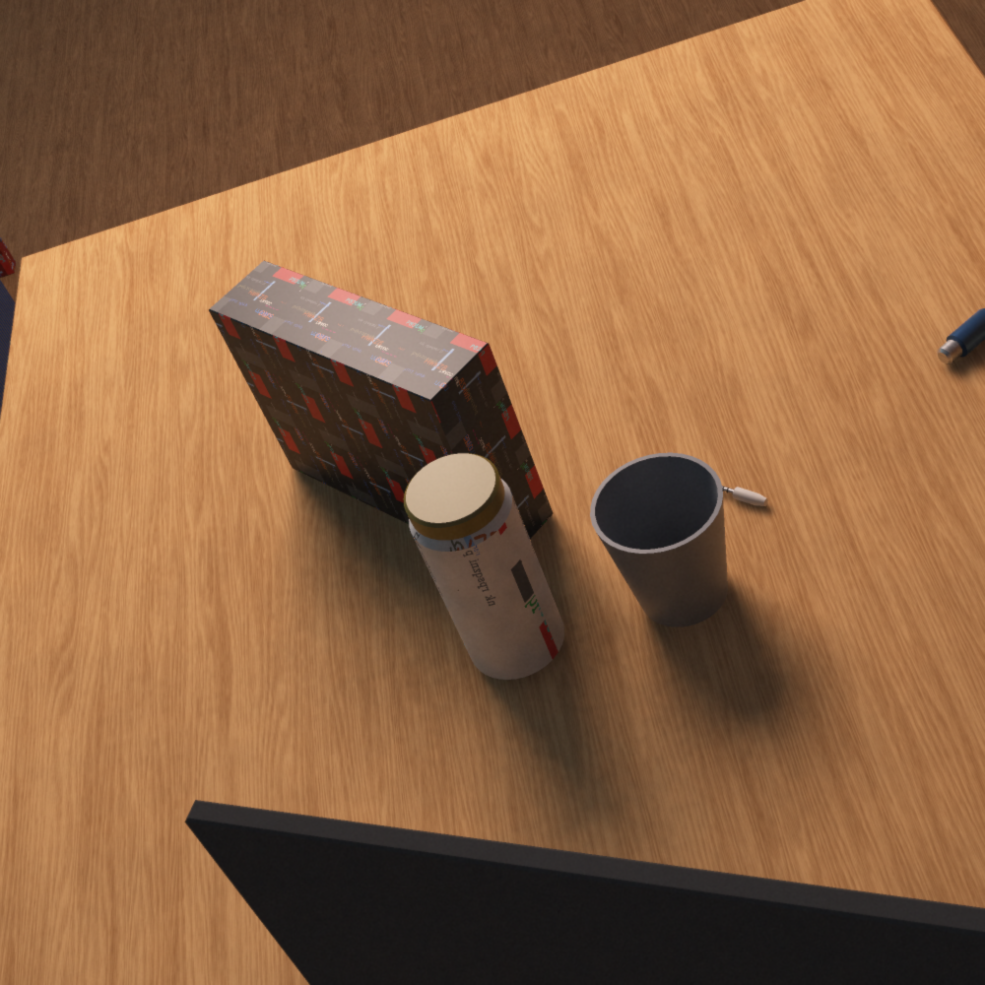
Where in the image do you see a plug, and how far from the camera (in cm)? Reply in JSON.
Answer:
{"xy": [747, 495], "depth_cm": 106.6}

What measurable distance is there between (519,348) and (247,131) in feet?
7.639

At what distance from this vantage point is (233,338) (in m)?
1.119

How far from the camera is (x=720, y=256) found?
1254 mm

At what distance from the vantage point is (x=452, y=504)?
93.0 centimetres

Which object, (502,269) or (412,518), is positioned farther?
(502,269)

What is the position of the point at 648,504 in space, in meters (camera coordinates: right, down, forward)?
(0.099, 0.008, 1.023)

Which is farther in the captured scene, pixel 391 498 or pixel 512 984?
pixel 391 498

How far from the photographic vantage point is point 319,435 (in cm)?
114.1

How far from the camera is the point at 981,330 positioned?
1.100m

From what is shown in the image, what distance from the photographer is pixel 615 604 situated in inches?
41.14

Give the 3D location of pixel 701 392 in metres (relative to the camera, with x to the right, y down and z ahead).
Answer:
(0.150, -0.072, 1.157)

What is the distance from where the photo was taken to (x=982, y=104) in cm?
129.2

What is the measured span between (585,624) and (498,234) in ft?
1.440

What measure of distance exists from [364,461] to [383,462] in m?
0.025

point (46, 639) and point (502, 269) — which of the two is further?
point (502, 269)

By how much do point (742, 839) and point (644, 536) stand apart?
21.6cm

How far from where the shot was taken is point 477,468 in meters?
0.945
